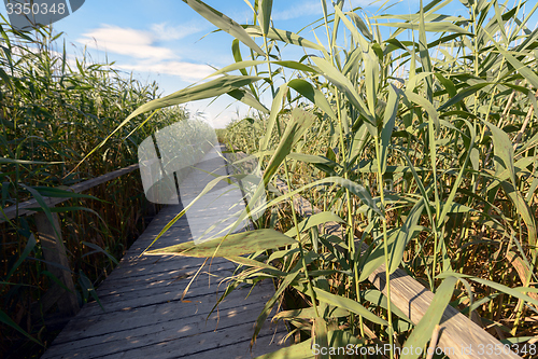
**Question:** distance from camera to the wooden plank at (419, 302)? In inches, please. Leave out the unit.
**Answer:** 46.6

